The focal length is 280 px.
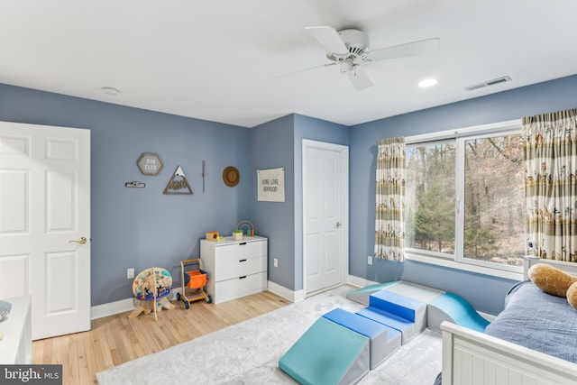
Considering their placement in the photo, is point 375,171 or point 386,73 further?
point 375,171

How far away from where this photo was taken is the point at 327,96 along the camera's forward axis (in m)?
3.05

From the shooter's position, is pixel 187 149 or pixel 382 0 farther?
pixel 187 149

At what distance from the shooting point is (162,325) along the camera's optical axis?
2.99 meters

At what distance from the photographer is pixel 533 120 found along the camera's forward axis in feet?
8.61

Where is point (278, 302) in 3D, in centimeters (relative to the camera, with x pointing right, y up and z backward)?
(-13, -143, -363)

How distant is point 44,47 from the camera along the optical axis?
2012mm

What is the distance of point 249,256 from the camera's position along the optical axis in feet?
12.8

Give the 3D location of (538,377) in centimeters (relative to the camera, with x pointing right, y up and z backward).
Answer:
(98, -73, -110)

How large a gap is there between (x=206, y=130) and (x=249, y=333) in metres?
2.73

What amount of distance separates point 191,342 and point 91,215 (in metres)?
1.81

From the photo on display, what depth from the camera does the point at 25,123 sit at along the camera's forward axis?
267 centimetres

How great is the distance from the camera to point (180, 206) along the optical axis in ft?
12.4

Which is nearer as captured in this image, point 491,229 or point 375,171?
point 491,229

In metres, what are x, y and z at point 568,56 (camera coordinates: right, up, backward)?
(2.14, 1.04, -2.14)

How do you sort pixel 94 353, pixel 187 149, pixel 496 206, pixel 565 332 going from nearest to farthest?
pixel 565 332
pixel 94 353
pixel 496 206
pixel 187 149

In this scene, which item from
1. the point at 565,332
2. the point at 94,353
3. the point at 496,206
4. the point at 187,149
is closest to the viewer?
the point at 565,332

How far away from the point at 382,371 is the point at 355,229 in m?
2.21

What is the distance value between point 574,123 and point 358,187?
2343 millimetres

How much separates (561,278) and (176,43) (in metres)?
3.27

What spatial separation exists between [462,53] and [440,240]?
2.19m

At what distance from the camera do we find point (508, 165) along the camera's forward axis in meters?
2.95

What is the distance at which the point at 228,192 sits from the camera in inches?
168
